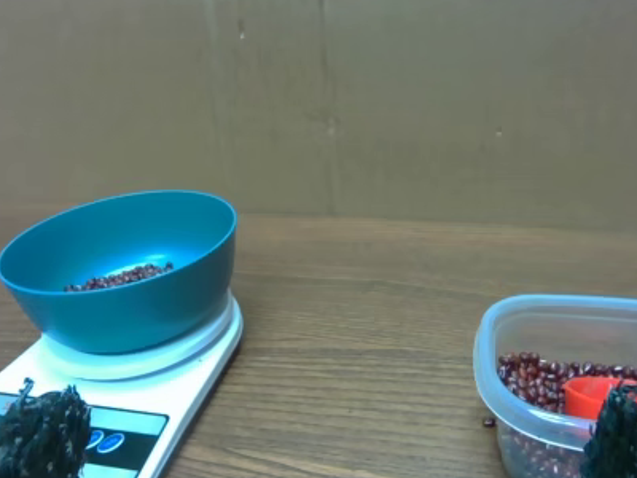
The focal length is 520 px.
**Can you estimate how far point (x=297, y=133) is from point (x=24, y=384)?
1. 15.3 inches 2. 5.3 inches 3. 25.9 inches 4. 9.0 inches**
1

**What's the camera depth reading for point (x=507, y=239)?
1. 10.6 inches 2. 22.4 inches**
2

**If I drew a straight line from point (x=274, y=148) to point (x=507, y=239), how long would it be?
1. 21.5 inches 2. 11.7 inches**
2

